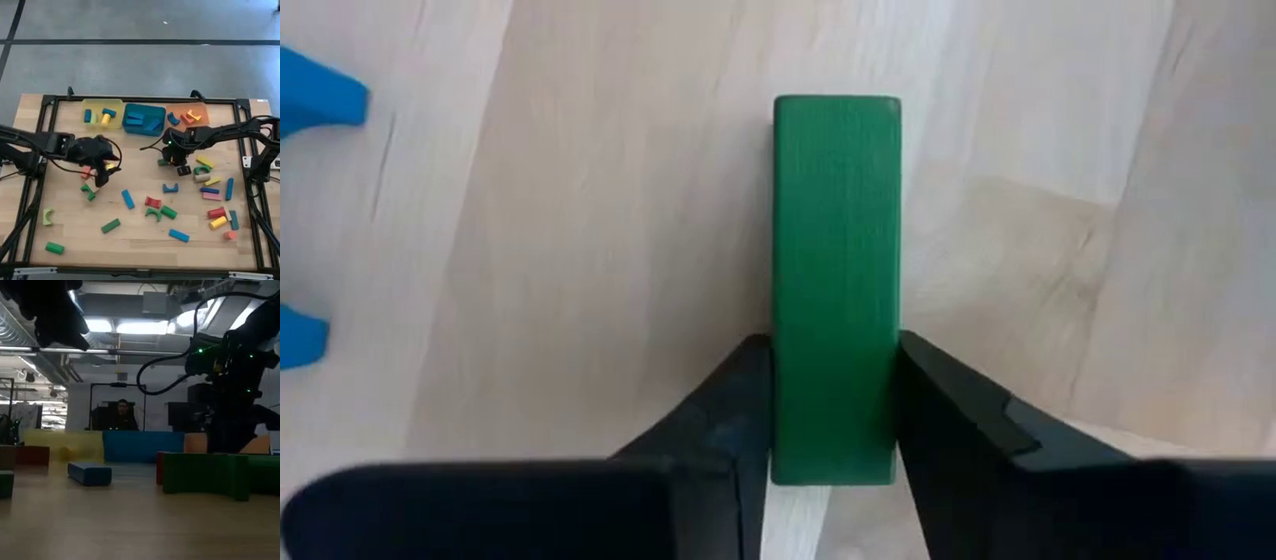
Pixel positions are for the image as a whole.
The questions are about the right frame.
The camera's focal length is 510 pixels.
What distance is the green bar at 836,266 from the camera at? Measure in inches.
~3.6 inches.
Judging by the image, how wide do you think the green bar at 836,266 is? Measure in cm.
~2.3 centimeters.
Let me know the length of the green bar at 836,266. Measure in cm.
~7.1 centimeters.
